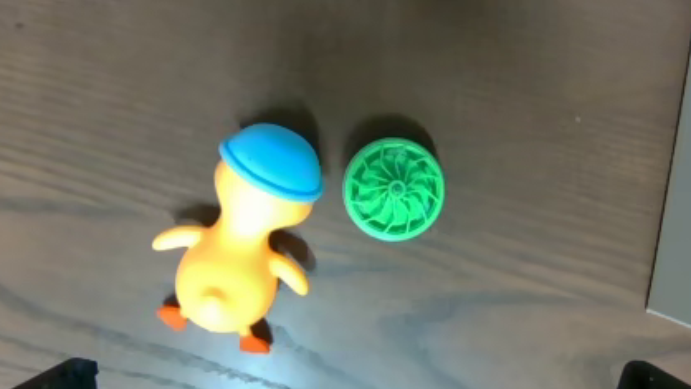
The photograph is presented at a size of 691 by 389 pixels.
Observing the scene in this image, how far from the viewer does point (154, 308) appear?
293mm

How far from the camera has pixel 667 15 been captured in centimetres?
29.9

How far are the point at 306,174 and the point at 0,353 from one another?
19.8 centimetres

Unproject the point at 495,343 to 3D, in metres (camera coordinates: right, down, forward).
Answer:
(0.084, 0.083, 0.298)

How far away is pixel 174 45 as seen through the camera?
29.2 centimetres

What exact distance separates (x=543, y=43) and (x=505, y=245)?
0.114m

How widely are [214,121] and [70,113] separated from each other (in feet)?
0.255

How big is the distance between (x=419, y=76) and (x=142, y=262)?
0.181 m

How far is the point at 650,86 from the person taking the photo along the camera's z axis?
299mm

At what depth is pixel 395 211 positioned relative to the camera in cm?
26.9

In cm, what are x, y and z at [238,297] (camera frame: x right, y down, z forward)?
(-5.0, 4.8, 25.2)

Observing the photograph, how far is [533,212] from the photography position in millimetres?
298

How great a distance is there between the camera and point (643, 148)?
11.77 inches

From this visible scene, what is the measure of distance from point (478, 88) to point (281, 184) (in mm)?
126

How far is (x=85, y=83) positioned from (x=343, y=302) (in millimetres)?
183

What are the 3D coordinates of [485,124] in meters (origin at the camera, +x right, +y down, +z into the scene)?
(0.077, -0.038, 0.296)

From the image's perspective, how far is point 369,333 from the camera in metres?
0.296

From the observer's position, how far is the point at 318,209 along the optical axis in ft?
0.966
